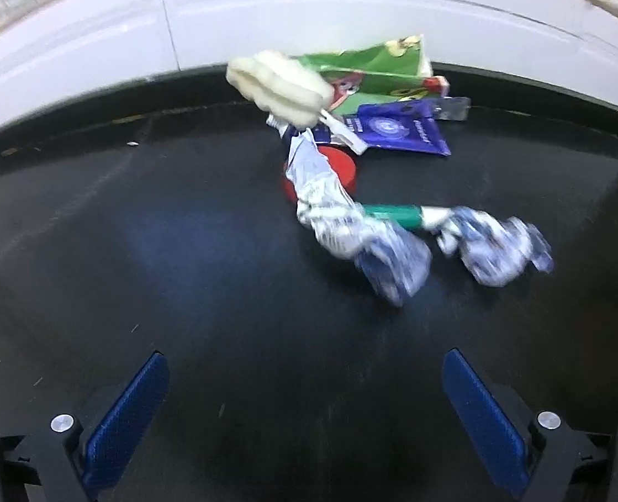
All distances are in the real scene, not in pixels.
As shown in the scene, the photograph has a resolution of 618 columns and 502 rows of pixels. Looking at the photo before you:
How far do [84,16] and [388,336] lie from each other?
366 mm

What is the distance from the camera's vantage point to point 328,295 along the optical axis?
0.18m

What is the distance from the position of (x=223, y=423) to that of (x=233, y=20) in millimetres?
296

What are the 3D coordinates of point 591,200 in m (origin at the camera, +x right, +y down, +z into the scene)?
(0.240, -0.044, 0.214)

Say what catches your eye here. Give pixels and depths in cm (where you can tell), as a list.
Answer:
- red lid [340, 171]
- black countertop [136, 284]: 18.3 cm
- green wrapper [368, 63]: 27.3 cm
- green-capped tube [395, 213]
- purple pouch [398, 132]: 25.7 cm

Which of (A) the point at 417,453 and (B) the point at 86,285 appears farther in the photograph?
(B) the point at 86,285

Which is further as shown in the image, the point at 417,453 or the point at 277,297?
the point at 277,297

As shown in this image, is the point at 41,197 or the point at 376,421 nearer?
the point at 376,421

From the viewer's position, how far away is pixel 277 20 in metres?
0.24

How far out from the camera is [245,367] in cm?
15.4

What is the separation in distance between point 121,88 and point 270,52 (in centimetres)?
15.2

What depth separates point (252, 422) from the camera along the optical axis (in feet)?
0.45

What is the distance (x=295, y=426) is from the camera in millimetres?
136

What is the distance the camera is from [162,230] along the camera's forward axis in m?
0.21

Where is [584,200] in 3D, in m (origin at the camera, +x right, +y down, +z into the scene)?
(0.230, -0.043, 0.214)

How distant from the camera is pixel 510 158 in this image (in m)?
0.24

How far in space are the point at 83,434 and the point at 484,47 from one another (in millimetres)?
373

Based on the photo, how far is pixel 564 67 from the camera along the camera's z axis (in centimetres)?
24.3
